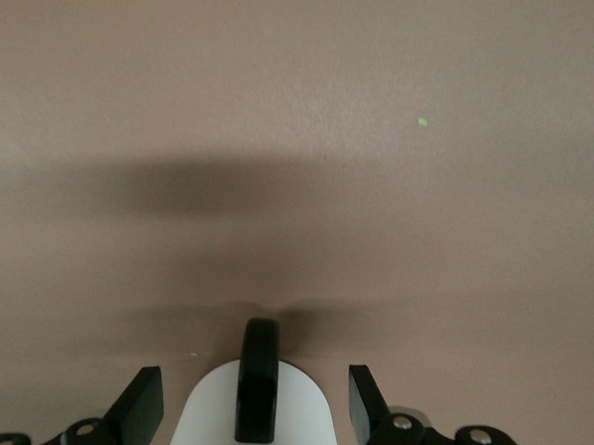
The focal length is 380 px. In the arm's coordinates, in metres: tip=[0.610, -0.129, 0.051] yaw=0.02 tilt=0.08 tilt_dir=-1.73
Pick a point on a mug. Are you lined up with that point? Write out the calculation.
Mug: pixel (209, 425)
Spot straight below the gripper: (255, 378)
Gap right in the picture ≈ -0.022 m
Gap up in the picture ≈ -0.026 m
Picture right, in the arm's axes = (cos(yaw), sin(yaw)) = (cos(0.02), sin(0.02)) = (1.000, 0.020)
Picture up, in the arm's axes = (-sin(yaw), cos(yaw)) = (-0.020, 1.000)
Move = gap right * picture right + gap up * picture up = -0.022 * (1.000, 0.020) + (-0.026) * (-0.020, 1.000) = (-0.021, -0.026) m
Goal = tip + move = (0.610, -0.129) + (-0.021, -0.026) = (0.589, -0.155) m
Length of the move = sqrt((-0.021)^2 + (-0.026)^2) = 0.033 m
Lined up (within 0.02 m)? 0.033 >= 0.02, so no
